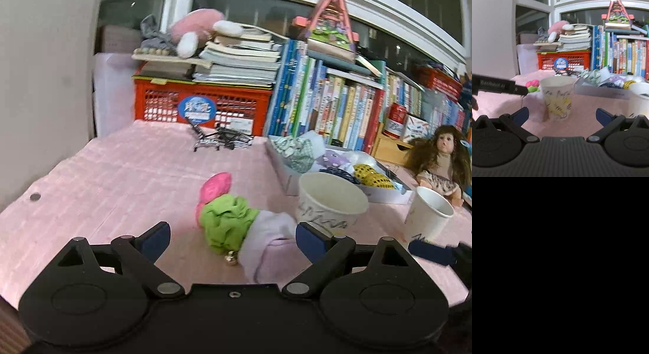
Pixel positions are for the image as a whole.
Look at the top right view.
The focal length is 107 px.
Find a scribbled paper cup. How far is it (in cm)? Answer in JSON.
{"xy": [557, 97], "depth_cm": 20.4}
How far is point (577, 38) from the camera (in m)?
0.573
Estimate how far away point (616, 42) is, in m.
0.525
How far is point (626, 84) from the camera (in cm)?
34.9
